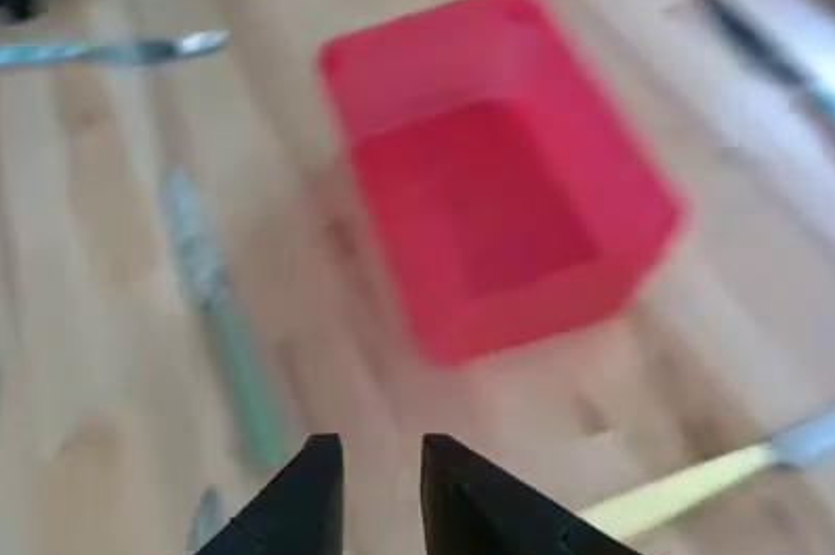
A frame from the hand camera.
EE-frame delta to the pale yellow handle (inches; positive means right and up and forward) = 4.5, -4.2, 5.8
the red bin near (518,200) z-depth (inches) = 14.8
the red bin L/R of the fingertips = right
